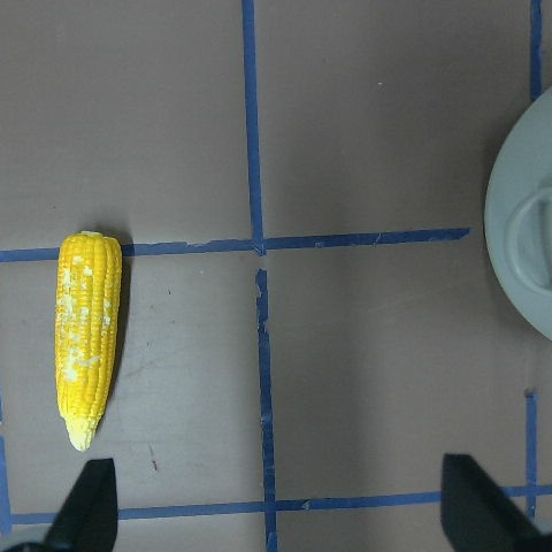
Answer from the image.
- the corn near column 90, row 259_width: 46 mm
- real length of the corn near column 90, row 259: 181 mm
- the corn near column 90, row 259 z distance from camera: 414 mm
